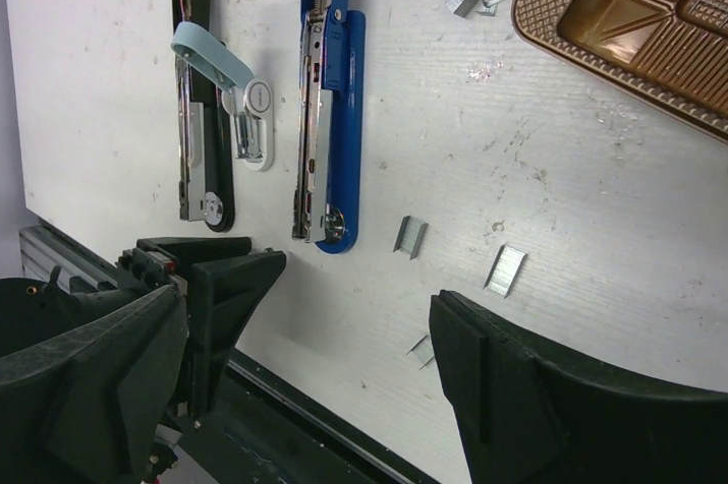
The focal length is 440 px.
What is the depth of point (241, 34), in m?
0.33
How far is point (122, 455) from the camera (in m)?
0.10
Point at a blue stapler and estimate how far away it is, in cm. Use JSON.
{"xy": [333, 25], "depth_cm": 25.3}
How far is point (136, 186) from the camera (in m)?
0.47
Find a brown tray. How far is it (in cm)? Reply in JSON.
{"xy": [663, 44], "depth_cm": 17.4}
